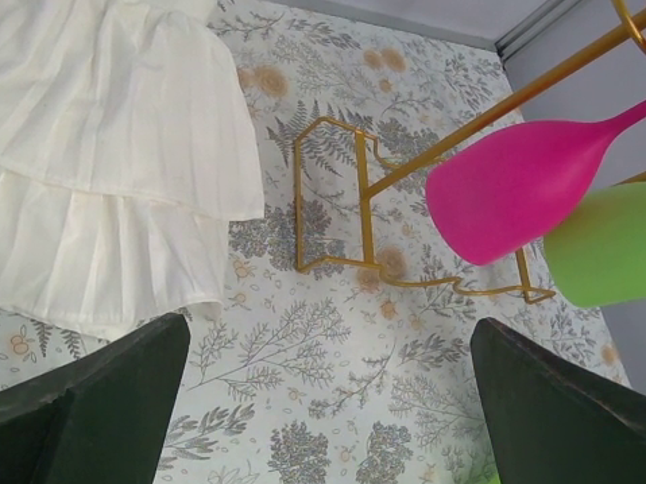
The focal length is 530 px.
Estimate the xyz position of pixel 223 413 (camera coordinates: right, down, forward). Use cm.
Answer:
(-8.0, 13.7, 41.7)

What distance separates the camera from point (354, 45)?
0.681m

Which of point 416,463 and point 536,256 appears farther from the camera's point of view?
point 536,256

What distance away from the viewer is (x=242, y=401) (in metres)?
0.428

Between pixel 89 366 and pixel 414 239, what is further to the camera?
pixel 414 239

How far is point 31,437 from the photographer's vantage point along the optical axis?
75 mm

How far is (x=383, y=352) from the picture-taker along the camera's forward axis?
52.2cm

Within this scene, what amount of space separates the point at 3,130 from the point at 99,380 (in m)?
0.343

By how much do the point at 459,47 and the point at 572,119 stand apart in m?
0.222

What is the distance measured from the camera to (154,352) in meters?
0.124

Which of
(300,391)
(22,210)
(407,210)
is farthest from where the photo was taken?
(407,210)

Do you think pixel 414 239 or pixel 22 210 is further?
pixel 414 239

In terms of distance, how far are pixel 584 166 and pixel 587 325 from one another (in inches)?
19.51

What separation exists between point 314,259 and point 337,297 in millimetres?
44

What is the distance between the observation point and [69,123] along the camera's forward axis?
1.287ft

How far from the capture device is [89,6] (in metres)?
0.427

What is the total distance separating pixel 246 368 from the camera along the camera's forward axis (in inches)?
17.33

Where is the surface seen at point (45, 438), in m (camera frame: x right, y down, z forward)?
(-0.042, 0.030, 0.078)

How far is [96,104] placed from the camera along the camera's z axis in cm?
40.6

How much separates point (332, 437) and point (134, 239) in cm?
23.9

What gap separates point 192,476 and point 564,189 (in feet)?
1.079

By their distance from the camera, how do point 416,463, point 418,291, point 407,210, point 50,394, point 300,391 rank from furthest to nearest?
1. point 407,210
2. point 418,291
3. point 416,463
4. point 300,391
5. point 50,394

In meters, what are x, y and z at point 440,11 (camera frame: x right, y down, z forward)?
(0.180, -0.352, 0.805)
